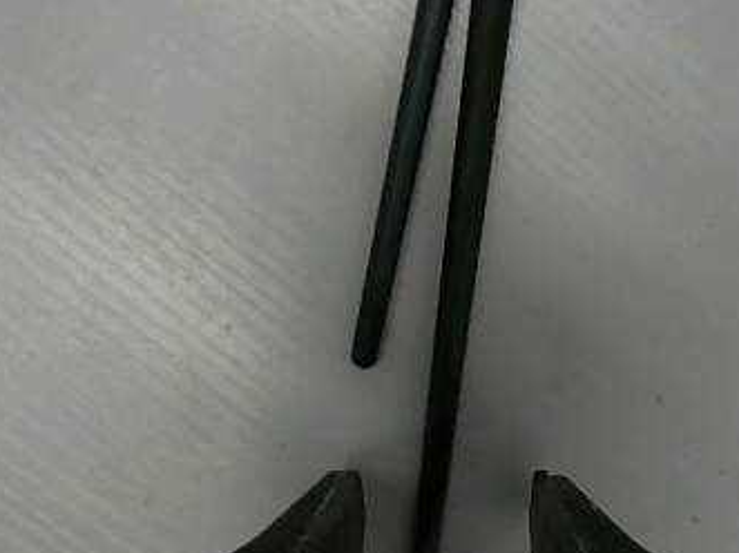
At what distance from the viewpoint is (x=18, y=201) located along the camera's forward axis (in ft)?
0.47

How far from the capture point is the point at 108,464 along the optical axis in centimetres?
15.0

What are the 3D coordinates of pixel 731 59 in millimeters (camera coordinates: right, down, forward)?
(55, -33, 134)

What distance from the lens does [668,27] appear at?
133 mm

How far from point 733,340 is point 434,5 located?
0.234 feet

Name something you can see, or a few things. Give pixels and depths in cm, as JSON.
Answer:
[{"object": "shorter pencil", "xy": [407, 128], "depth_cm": 13.6}, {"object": "longer pencil", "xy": [463, 284], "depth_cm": 14.0}]

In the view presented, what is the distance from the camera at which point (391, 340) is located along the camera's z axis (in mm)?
144

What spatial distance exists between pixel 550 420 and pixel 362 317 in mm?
36

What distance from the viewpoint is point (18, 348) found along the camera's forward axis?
0.15m

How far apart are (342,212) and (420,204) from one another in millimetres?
12

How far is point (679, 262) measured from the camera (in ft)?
0.46

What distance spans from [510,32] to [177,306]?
0.220ft

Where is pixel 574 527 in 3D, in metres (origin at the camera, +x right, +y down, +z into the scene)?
(0.026, 0.032, 0.108)

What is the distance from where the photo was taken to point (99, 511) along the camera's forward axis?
5.96 inches

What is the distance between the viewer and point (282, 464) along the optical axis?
0.15 metres
